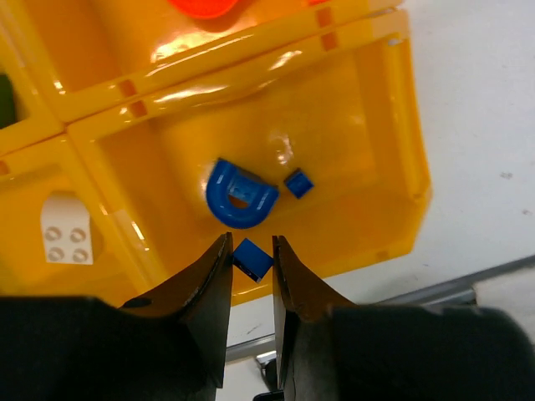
**With fake shallow focus locked on the nearest part of the scene, which of the small blue brick at (252, 259) or the blue lego at (229, 181) would look softer?**
the blue lego

**After a quarter turn clockwise of the image, which of the small blue brick at (252, 259) or the blue lego at (229, 181) lies closer to the right edge?**
the blue lego

**To touch the blue lego at (229, 181), would the camera have to travel farther than the small blue brick at (252, 259) is from it?**
yes

